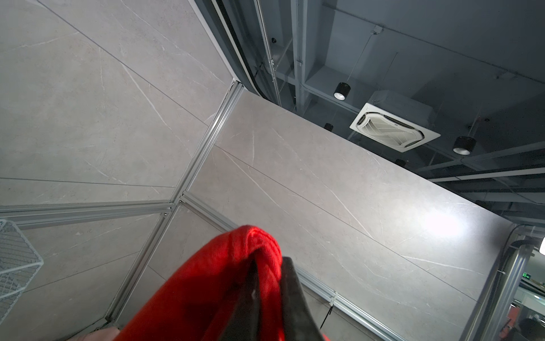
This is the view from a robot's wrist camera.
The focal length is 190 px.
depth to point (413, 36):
2329 mm
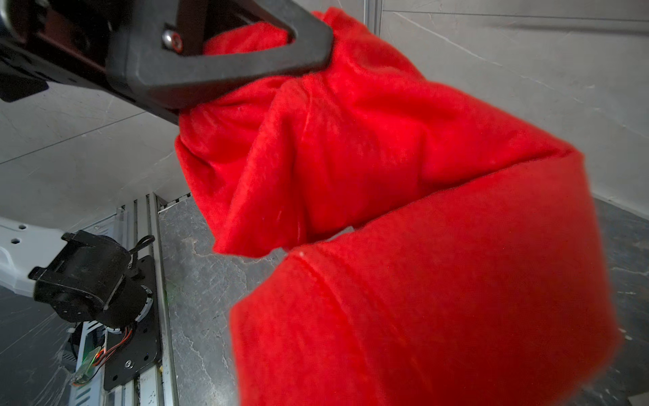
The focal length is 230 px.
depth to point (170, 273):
417 mm
